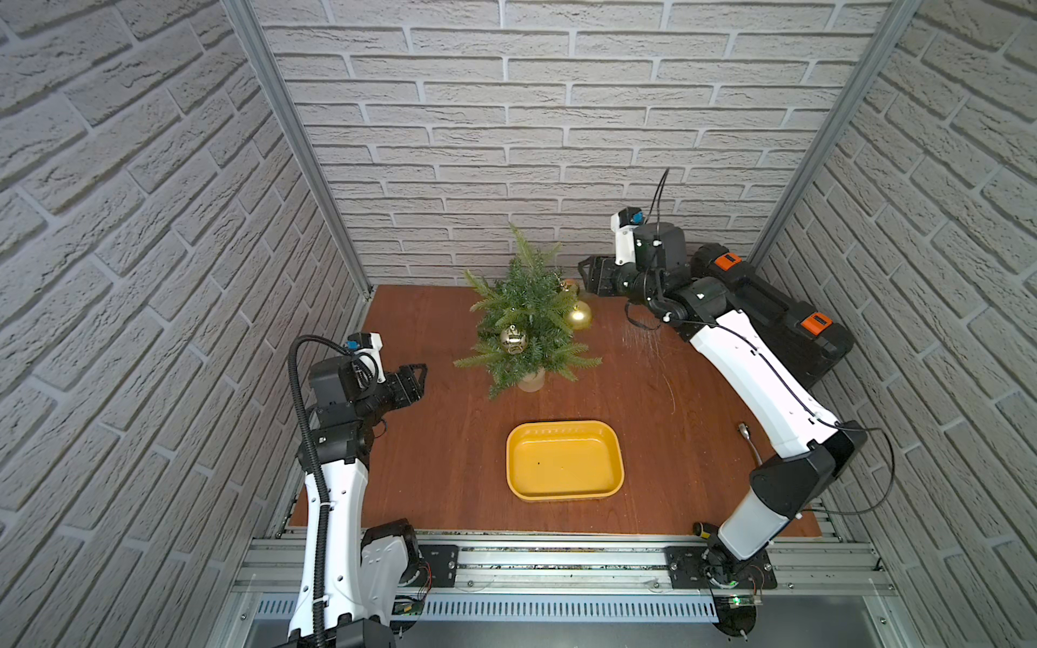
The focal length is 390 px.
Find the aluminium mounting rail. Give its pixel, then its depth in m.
(796, 567), 0.773 m
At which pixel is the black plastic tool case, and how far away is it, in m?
(821, 343), 0.770 m
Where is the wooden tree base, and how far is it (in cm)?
(533, 382), 97.8 cm
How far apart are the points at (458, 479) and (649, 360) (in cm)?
57.9
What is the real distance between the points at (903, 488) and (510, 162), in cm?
103.6
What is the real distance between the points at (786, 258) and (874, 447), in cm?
50.3
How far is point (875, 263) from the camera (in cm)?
76.8
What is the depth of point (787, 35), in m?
0.75
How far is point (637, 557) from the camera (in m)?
0.78
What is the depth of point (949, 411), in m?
0.63
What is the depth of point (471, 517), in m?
0.82
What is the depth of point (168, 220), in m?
0.58
